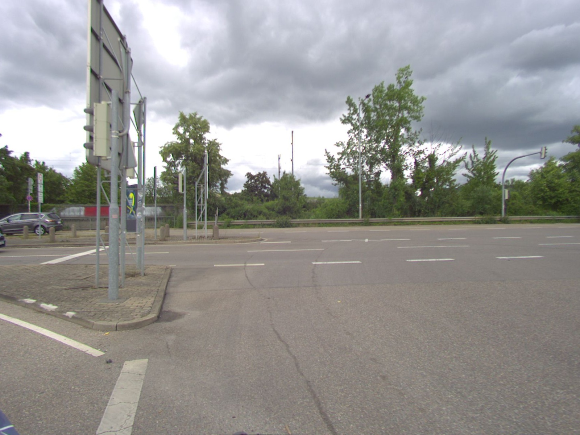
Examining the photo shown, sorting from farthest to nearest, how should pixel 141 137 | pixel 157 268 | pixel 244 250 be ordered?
pixel 244 250
pixel 157 268
pixel 141 137

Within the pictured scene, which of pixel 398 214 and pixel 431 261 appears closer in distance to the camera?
pixel 431 261

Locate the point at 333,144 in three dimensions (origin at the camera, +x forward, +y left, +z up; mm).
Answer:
(36416, -4276, 7050)

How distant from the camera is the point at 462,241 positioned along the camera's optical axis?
16.2 metres

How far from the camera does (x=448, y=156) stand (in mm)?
38666

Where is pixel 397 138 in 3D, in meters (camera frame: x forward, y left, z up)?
(34.84, -10.07, 7.25)

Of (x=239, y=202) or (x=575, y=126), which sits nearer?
(x=239, y=202)

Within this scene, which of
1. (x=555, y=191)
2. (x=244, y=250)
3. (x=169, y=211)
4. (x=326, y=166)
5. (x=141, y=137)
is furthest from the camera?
(x=555, y=191)

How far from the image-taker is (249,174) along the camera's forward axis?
50.2m

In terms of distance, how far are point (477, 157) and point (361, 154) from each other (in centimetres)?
1338

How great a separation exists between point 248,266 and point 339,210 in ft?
82.9

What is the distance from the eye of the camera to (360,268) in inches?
367

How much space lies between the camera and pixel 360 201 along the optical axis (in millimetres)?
33867

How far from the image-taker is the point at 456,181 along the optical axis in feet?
126

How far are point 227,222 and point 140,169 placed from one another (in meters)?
22.5

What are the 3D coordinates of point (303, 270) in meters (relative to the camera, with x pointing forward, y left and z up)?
(8.95, -0.33, -1.28)

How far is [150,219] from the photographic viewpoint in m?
37.3

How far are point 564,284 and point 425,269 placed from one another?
8.71 feet

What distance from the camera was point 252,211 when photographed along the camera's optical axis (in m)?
32.8

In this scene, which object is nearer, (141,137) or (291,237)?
(141,137)

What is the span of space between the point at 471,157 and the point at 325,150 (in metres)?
15.1

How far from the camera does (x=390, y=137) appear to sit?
35.3 meters

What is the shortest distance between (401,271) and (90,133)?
24.1 feet
